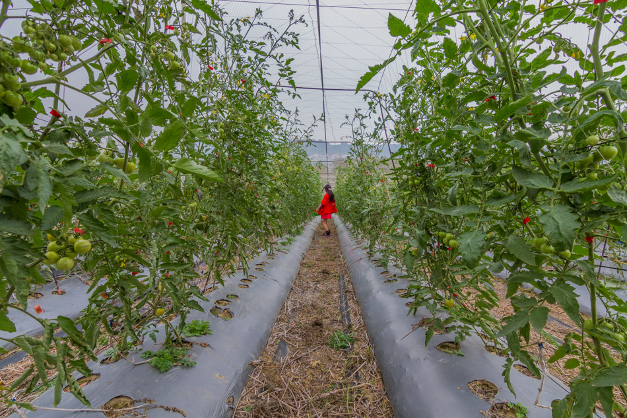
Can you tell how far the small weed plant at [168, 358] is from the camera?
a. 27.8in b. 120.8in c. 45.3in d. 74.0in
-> d.
